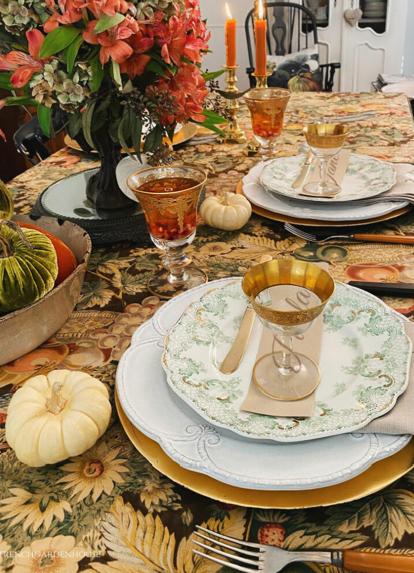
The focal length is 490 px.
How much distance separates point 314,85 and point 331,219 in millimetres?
2566

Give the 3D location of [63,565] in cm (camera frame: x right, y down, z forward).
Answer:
(-12, 23, 41)

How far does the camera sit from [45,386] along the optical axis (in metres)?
0.53

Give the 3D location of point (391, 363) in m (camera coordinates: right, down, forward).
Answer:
(0.20, 0.08, 0.52)

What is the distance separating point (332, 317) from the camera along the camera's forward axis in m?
0.62

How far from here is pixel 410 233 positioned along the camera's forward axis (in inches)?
34.8

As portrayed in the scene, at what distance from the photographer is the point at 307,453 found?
17.6 inches

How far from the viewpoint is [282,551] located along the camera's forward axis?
402 millimetres

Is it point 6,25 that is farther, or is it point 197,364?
point 6,25

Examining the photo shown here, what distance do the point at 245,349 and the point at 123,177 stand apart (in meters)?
0.48

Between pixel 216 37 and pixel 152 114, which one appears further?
pixel 216 37

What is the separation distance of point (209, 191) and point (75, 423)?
2.39ft

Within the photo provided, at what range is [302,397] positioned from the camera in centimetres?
51

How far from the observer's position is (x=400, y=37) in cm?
341

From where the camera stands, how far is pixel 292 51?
3.52 m

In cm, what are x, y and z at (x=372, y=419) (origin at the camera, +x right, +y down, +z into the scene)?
(15, 12, 45)

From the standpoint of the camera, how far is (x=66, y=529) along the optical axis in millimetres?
440

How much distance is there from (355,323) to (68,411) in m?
0.35

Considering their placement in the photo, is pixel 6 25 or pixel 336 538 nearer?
pixel 336 538

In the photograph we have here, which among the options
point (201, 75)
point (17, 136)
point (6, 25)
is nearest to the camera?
point (6, 25)

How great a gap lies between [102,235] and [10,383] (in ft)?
1.22

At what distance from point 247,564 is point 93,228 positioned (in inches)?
26.5

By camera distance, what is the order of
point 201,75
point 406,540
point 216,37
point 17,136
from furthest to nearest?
point 216,37
point 17,136
point 201,75
point 406,540
